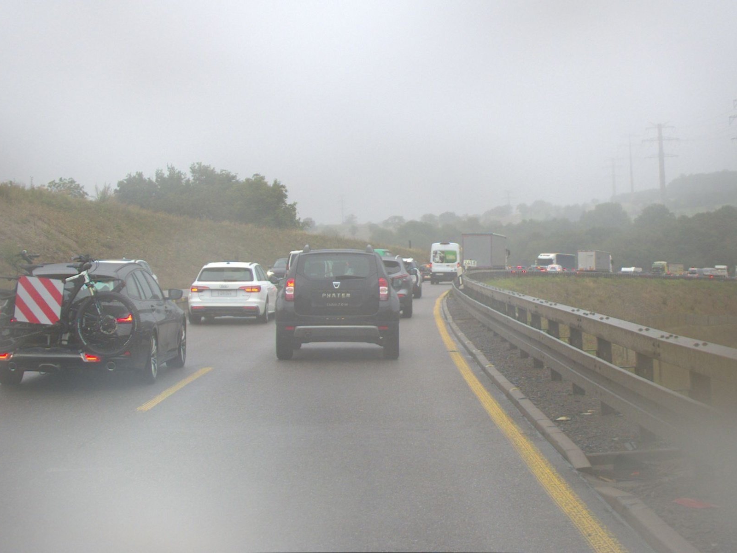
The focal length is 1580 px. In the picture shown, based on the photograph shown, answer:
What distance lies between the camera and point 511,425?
14.0 metres

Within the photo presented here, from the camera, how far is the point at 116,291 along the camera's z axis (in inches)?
660

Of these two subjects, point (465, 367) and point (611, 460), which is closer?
point (611, 460)

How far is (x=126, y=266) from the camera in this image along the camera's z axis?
18.9 m

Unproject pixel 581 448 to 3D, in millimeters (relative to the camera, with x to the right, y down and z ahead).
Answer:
(1588, 1276, 11800)

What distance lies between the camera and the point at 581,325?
15.6 meters

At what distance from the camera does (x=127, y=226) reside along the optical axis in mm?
16799

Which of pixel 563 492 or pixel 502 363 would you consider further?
pixel 502 363

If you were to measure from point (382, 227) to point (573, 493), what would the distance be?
1219 centimetres

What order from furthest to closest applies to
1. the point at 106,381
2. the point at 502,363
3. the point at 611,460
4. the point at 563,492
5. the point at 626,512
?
the point at 502,363 → the point at 106,381 → the point at 611,460 → the point at 563,492 → the point at 626,512

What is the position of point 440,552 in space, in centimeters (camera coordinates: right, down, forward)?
(37, 142, 822)

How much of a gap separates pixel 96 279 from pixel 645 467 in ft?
24.4

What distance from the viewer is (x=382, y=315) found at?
870 inches

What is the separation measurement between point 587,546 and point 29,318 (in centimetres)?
961

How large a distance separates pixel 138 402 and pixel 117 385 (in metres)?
0.34

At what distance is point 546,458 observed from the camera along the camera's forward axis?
39.2 ft

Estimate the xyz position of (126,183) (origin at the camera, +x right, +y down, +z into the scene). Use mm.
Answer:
(-2570, -979, 16784)

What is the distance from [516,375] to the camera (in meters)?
19.2

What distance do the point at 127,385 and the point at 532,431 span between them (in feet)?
16.9

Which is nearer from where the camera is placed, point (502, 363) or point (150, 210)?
point (150, 210)

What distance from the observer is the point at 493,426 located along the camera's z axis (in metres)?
14.0

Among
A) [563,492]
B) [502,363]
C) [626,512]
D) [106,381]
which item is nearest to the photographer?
[626,512]

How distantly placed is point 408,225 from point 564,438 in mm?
9777
